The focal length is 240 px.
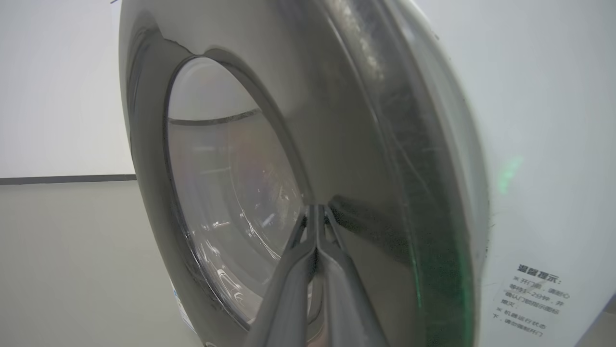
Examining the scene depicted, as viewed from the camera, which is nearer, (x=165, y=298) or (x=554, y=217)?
(x=554, y=217)

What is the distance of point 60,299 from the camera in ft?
2.121

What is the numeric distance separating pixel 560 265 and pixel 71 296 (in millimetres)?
1038

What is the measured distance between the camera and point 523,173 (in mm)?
101

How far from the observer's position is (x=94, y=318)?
1.968ft

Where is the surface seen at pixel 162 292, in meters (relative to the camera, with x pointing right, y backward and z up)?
(-0.430, -0.694, -0.367)

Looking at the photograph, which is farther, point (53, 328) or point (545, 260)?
point (53, 328)

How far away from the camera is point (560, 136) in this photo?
9.6 cm

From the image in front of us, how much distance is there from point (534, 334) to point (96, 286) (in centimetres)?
100.6

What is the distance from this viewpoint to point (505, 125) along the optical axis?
9.9cm

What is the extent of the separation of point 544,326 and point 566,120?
111 mm

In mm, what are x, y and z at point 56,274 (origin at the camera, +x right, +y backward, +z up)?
(-816, -727, -341)

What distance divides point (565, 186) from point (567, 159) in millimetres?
13

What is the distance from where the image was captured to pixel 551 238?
0.106 meters

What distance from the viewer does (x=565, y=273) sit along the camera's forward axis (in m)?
0.106

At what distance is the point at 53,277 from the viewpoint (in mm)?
717
